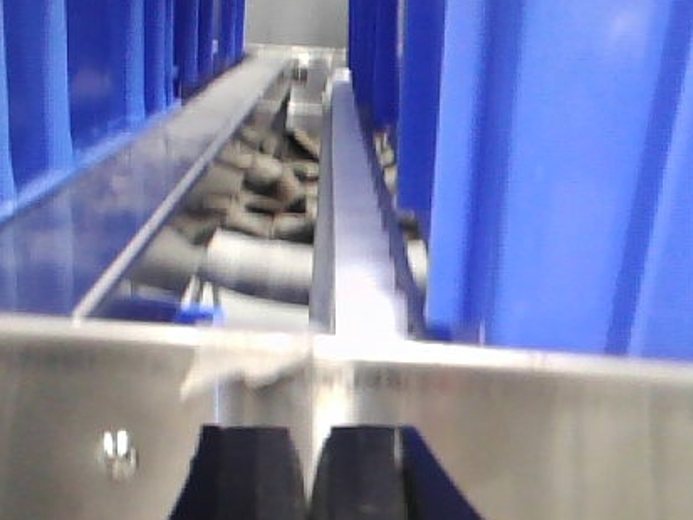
Prompt: How much distance separates the camera from the surface at (224,341)? Use centimetres.
Response: 19.2 centimetres

Prompt: How far off is the surface at (517,123) from whoever took this picture? Use centimetres.
Response: 19.5 centimetres

Prompt: From where this photo was taken, how far away is the surface at (217,413)? Use centimetres.
Response: 19.0 centimetres

Prompt: depth of the surface at (477,213)
Use centimetres.
Response: 21.4 centimetres

Prompt: How far do you reckon the surface at (224,341) is from the surface at (517,123)? Use centimetres.
Response: 8.5 centimetres

